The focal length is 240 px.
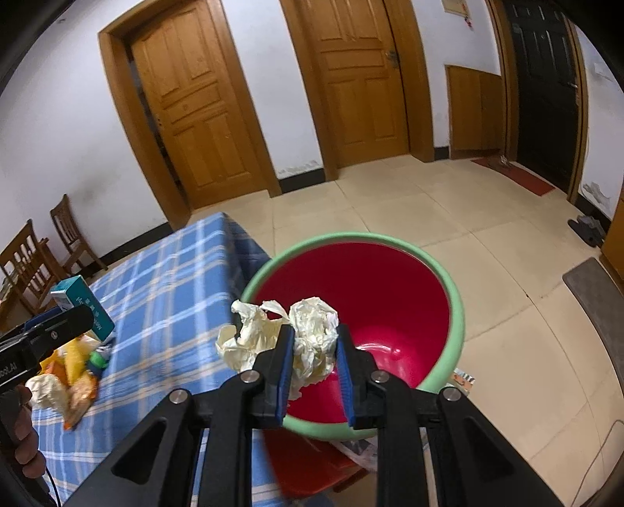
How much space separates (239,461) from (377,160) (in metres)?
2.214

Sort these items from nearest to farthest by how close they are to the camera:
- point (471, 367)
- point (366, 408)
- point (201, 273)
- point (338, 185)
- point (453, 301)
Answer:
point (366, 408) < point (453, 301) < point (201, 273) < point (471, 367) < point (338, 185)

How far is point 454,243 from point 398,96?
1.474 m

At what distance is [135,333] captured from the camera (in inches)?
9.33

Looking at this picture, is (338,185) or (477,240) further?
(338,185)

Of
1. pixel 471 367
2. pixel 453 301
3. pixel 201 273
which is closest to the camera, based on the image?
pixel 453 301

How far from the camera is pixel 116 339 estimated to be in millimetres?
237

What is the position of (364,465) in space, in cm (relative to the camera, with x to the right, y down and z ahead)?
(8.3, 31.5, 28.7)

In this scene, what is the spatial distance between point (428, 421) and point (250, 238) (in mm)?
478

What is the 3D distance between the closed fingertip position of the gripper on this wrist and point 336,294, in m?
0.239

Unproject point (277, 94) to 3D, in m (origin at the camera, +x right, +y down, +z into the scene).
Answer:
(-0.236, -1.170, 1.254)

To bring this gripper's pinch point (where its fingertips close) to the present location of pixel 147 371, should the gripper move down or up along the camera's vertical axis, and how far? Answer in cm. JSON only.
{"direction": "down", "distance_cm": 6.9}

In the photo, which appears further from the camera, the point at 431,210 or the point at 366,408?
the point at 431,210

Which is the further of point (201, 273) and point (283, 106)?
point (283, 106)

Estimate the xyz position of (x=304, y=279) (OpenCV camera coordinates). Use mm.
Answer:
(-12, 12, 335)

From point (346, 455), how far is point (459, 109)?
230.5 cm

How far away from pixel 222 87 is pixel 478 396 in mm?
2222

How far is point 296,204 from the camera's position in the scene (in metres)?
1.585

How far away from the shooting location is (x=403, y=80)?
56.43 inches

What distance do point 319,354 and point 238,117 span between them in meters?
1.893

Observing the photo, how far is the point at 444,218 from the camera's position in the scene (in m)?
1.141

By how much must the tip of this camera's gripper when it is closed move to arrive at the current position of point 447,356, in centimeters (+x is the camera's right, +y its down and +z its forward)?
(10.2, 2.9, 2.5)

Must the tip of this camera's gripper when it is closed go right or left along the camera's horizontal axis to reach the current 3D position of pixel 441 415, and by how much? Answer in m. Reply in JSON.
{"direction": "right", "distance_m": 0.040}

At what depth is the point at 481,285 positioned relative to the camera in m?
0.788

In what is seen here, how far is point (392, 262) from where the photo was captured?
0.965 feet

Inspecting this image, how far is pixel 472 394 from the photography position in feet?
1.719

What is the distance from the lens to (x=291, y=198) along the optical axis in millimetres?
1669
